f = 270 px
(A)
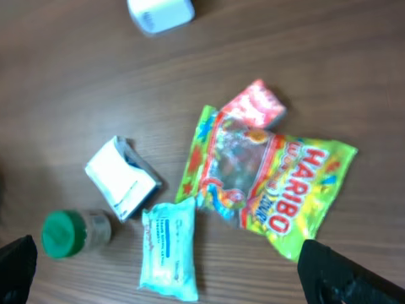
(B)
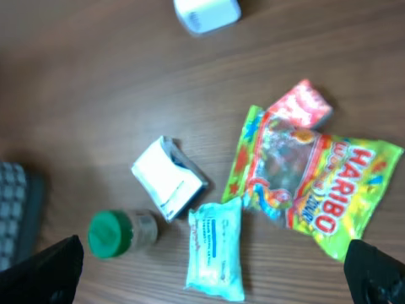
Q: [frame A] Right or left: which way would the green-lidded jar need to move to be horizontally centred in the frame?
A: Right
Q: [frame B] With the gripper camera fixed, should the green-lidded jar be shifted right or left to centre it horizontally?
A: Right
